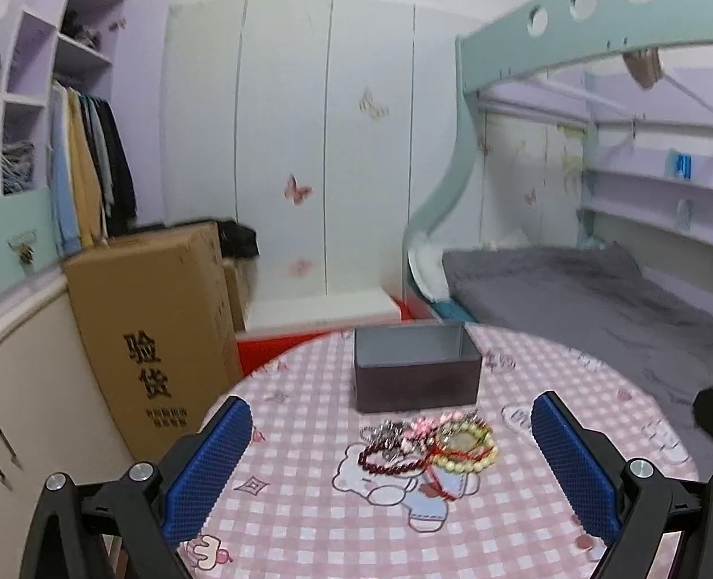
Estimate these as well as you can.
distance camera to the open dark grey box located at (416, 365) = 361 mm.
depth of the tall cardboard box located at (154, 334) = 846 mm.
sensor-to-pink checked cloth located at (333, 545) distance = 222 mm.
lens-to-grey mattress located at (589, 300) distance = 1098 mm.
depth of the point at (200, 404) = 939 mm.
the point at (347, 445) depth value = 335 mm.
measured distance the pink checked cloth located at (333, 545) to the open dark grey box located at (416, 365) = 201 mm.
